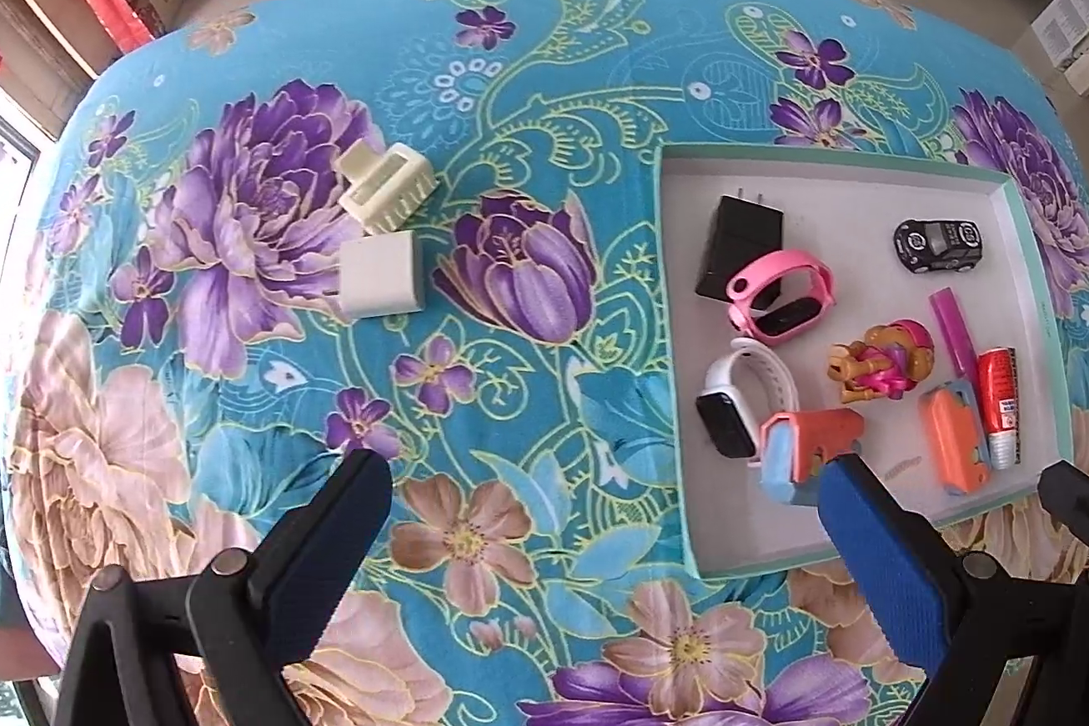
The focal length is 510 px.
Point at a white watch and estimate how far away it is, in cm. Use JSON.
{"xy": [732, 421], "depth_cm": 23.2}
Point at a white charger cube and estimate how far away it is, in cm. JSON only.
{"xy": [380, 277], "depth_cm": 24.6}
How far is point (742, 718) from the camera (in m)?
0.21
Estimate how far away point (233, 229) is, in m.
0.27
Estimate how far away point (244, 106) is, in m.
0.30
